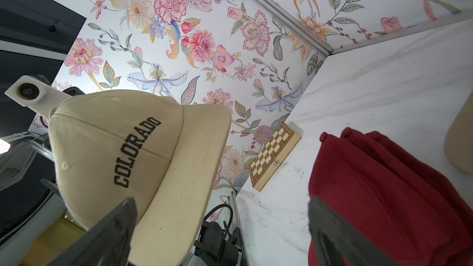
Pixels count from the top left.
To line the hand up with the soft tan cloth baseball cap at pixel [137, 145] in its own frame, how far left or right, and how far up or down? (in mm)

92 millimeters to the left, 31 millimeters down

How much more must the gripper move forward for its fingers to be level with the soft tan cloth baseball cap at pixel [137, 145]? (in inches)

about 3.5 inches

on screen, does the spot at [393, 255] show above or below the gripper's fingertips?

below

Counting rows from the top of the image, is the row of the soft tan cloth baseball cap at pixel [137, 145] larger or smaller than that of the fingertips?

smaller

